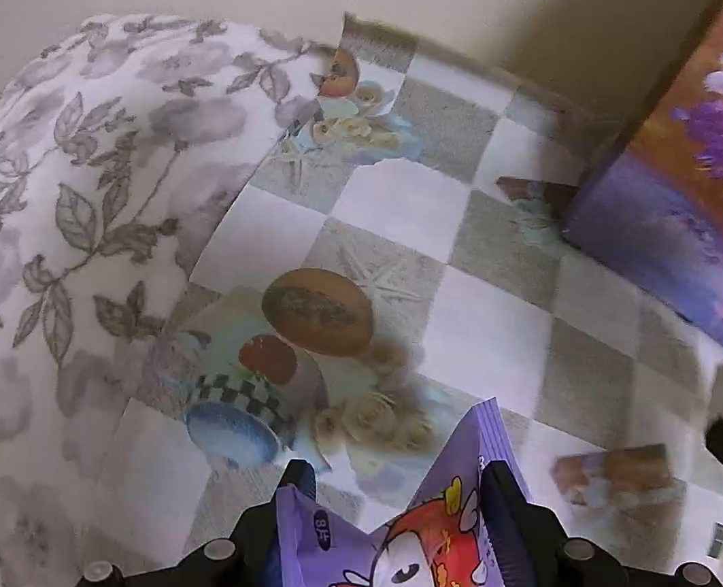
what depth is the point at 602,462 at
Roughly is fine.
19 cm
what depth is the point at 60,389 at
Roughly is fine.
16 cm
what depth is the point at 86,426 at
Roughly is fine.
16 cm
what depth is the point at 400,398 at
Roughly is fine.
19 cm
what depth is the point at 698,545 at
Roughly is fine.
17 cm
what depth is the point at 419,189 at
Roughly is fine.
24 cm
